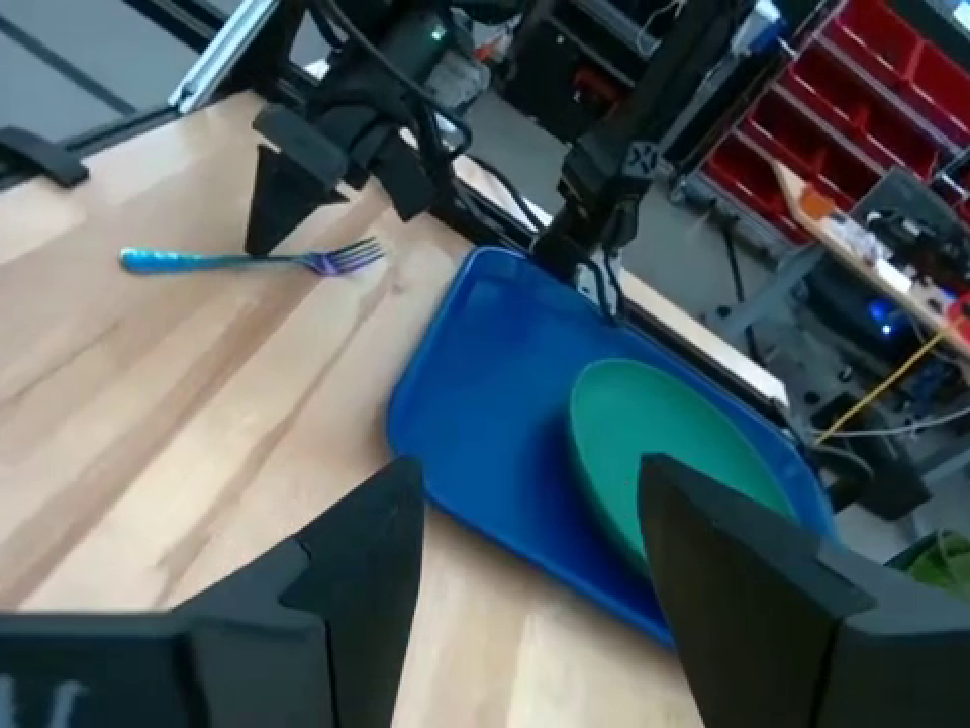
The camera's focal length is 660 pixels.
The fork has a depth from the camera of 0.412 m.
To bring the tool in line with the fork, nudge it left.
